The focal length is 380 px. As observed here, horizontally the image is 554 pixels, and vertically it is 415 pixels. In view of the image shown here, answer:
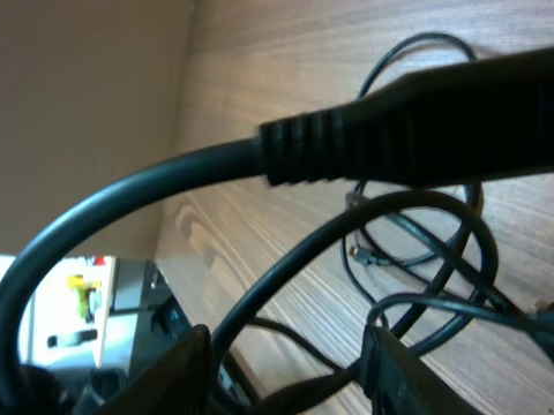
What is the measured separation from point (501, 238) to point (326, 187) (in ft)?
0.65

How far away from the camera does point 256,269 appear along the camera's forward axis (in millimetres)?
541

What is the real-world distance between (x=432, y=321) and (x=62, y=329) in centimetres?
245.7

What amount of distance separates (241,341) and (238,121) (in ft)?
1.14

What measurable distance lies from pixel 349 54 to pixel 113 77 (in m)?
0.58

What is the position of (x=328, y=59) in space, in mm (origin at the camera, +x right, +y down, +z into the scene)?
(60, -172, 431)

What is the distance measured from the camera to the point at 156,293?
2.52m

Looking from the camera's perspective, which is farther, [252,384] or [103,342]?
[103,342]

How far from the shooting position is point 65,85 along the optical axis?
75.2 centimetres

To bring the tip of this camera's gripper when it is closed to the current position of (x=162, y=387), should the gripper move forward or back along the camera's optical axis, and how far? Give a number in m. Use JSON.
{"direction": "back", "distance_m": 0.032}

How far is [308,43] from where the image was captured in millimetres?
465

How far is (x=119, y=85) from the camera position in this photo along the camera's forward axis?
80.1 centimetres

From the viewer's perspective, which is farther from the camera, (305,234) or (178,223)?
(178,223)

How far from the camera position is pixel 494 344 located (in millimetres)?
261

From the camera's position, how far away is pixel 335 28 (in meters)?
0.42

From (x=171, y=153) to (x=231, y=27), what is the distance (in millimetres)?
346

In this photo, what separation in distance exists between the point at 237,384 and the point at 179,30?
718mm

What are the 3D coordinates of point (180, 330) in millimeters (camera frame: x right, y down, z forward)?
(-583, 749, 2299)

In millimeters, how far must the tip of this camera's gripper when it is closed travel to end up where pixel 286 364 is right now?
411

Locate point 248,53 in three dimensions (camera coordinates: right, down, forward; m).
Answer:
(-0.044, -0.245, 0.596)

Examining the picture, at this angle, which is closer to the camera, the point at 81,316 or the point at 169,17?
the point at 169,17

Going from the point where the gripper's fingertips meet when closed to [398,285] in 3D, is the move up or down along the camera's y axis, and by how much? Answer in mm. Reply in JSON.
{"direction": "down", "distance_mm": 36}

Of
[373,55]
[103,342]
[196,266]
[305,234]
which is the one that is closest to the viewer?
[373,55]

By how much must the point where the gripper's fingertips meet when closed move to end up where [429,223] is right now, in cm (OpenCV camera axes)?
(12.5, -2.2, 21.4)

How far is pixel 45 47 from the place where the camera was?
716 mm

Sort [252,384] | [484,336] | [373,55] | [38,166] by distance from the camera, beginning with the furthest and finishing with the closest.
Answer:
[38,166] → [252,384] → [373,55] → [484,336]

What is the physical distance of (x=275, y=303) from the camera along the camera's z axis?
50.0 cm
